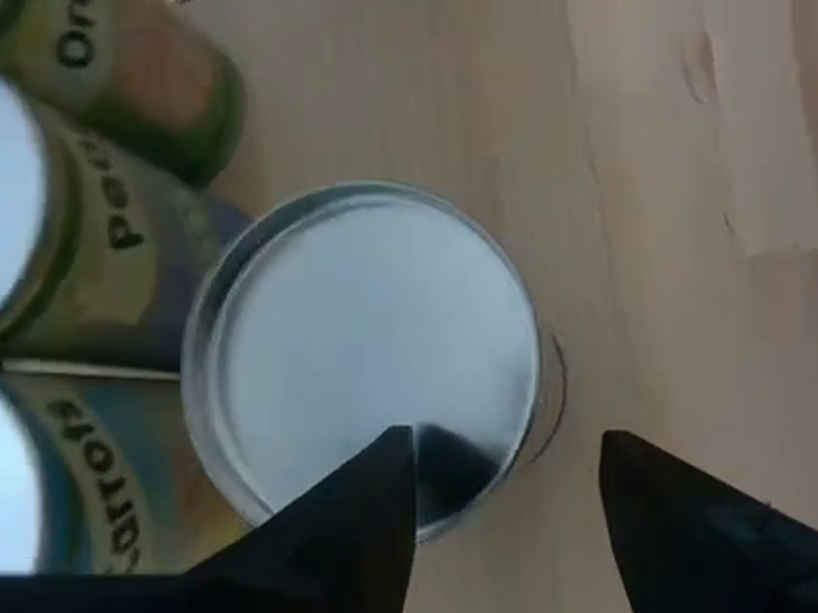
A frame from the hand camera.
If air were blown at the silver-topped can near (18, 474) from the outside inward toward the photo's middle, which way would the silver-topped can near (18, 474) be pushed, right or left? right
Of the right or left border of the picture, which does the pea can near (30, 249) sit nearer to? left
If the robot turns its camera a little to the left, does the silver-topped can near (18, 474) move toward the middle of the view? yes
